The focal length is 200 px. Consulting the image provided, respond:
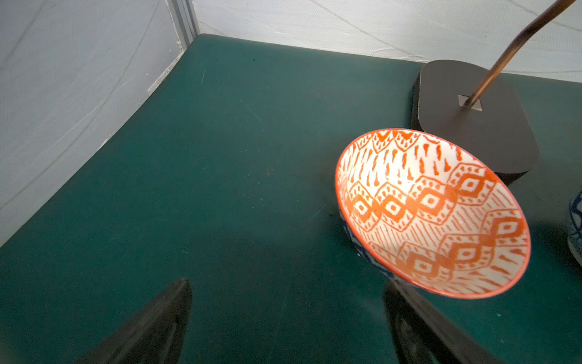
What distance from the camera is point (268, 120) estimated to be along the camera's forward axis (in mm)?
255

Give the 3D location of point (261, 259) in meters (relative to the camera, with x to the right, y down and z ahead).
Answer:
(-0.022, 0.060, 0.162)

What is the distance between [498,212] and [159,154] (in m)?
0.29

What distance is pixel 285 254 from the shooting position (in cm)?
16.3

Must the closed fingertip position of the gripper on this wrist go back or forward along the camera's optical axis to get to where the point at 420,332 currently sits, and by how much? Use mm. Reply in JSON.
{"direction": "back", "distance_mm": 23}

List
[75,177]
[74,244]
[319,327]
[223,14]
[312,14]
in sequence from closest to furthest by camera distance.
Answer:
[319,327] < [74,244] < [75,177] < [312,14] < [223,14]

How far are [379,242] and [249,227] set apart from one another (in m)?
0.10

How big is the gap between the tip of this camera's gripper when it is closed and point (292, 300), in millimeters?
60

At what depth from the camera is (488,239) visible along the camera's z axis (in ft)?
0.42

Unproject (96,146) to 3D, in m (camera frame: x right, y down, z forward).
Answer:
(-0.236, -0.036, 0.249)

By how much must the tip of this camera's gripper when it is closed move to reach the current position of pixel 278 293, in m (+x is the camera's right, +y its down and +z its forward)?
(-0.008, 0.028, 0.053)

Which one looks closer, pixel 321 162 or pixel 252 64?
pixel 321 162

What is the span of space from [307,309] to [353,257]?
0.05 m

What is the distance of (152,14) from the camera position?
318 millimetres

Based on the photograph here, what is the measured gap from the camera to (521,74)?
0.33 m

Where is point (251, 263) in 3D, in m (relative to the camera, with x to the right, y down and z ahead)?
(-0.029, 0.063, 0.159)

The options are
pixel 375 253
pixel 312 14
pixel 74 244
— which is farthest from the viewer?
pixel 312 14

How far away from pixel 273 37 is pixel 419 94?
0.868ft

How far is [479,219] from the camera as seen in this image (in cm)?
13.7

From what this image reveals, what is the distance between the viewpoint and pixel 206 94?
28.6cm

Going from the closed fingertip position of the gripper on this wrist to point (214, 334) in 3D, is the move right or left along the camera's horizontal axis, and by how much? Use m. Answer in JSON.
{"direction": "left", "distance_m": 0.049}

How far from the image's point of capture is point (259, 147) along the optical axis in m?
0.23

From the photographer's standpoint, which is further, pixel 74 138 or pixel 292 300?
pixel 74 138

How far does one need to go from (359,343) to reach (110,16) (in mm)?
423

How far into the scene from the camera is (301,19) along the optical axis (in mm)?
340

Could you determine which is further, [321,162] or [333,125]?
[333,125]
